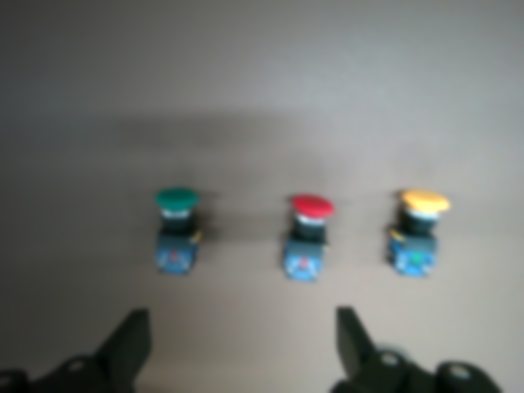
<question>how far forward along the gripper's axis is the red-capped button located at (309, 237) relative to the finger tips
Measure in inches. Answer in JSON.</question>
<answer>{"estimate_in": 5.3}</answer>
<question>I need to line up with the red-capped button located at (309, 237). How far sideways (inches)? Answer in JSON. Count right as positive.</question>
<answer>{"right_in": 2.1}</answer>
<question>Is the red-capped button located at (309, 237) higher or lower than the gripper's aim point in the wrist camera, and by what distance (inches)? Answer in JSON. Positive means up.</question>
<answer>{"up_in": 0.3}</answer>
